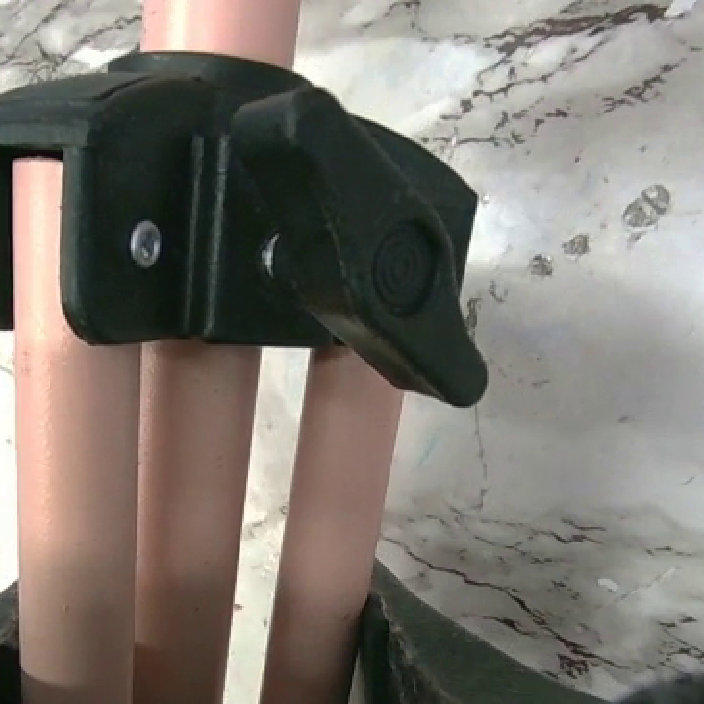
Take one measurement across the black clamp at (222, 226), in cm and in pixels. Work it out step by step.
Real span ≈ 3.2 cm
Edge pixels: (204, 339), (250, 62)
Apparent span = √((250 - 204)² + (339 - 62)²) = 281 px
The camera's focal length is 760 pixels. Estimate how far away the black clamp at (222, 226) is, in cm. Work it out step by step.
Distance = focal length × real span / apparent span = 760 × 3.2 / 281 = 8.7 cm
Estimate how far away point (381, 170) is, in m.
0.076
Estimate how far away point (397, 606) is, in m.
0.104
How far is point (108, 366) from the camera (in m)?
0.083
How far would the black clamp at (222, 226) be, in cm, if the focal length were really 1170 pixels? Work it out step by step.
Distance = focal length × real span / apparent span = 1170 × 3.2 / 281 = 13.3 cm
